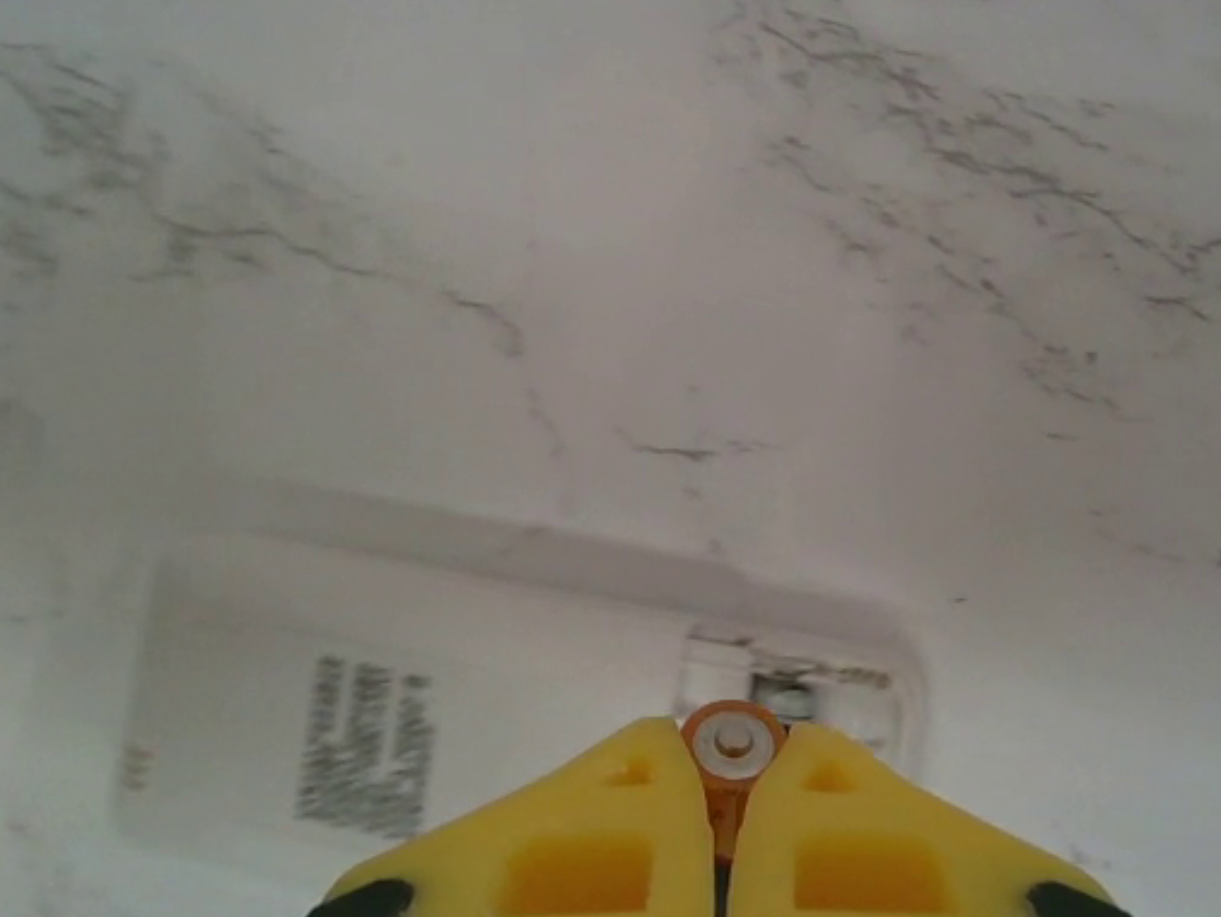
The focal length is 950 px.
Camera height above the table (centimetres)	16
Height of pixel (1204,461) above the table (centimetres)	0
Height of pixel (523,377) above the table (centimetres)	0
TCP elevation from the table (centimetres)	6
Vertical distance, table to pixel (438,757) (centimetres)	2
